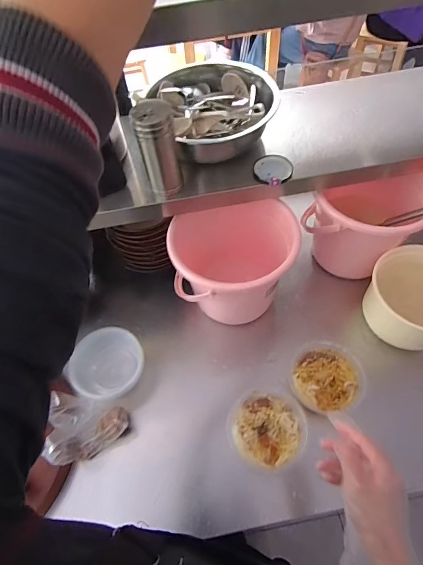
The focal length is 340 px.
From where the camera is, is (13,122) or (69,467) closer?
(13,122)

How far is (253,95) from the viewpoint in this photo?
2.323 ft

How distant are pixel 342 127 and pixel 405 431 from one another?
2.197ft

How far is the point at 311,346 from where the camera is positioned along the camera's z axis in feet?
2.379

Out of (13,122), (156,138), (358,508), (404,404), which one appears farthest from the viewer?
(404,404)

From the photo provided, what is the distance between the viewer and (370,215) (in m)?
0.803

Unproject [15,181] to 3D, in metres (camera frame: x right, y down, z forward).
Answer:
(-0.085, -0.044, 0.150)

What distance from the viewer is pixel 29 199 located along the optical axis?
5.99 inches

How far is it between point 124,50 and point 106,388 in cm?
66.1

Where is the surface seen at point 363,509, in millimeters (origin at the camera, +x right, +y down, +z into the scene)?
(162, 241, 366)

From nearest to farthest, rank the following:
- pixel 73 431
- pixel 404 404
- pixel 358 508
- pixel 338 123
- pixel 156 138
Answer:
pixel 358 508 → pixel 156 138 → pixel 73 431 → pixel 338 123 → pixel 404 404

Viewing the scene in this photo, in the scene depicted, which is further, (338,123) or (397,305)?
(397,305)

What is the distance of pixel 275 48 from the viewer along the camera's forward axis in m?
2.055

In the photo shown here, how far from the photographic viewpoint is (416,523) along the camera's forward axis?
5.167ft

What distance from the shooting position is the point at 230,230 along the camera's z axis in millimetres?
765

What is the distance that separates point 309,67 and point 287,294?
6.916 ft

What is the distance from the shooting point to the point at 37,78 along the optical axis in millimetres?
168

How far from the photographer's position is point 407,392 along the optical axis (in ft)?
2.539

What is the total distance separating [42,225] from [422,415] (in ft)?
2.854

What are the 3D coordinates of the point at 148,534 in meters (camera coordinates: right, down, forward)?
(-0.046, 0.184, 0.252)

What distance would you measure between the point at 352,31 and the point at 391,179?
6.198 ft

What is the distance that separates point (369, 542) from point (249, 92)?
0.755m

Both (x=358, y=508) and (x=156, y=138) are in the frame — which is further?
(x=156, y=138)
